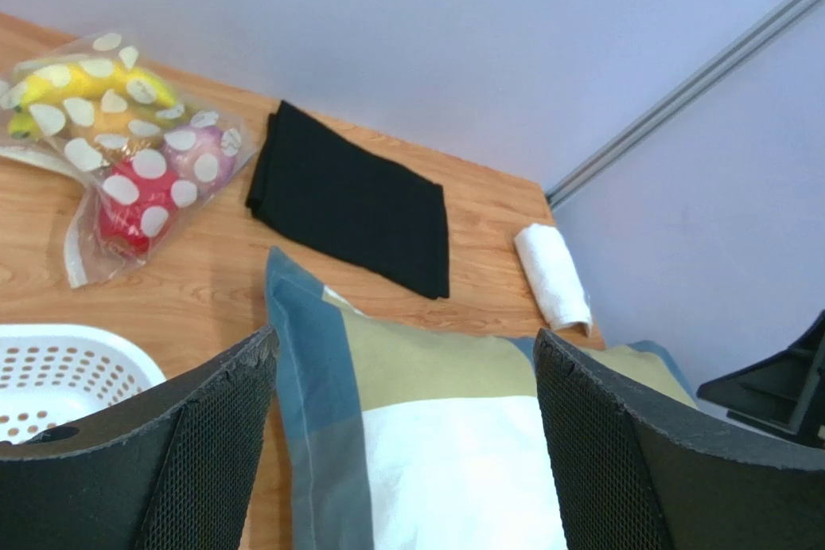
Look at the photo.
<question>How wide is the black cloth at (342, 200) from the gripper's point of view?</question>
<answer>roughly 300 mm</answer>
<question>depth from camera for the black cloth at (342, 200)</question>
<answer>roughly 705 mm</answer>
